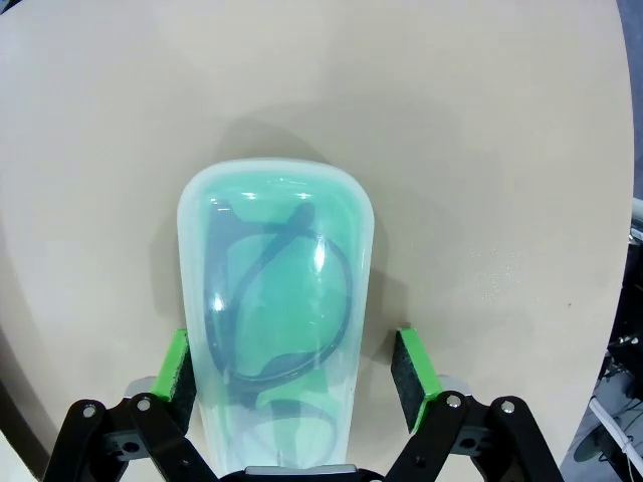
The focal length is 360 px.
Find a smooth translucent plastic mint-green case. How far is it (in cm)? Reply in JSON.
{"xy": [275, 231], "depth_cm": 11.0}
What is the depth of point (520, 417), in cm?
8.4
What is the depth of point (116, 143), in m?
0.122
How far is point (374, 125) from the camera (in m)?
0.125
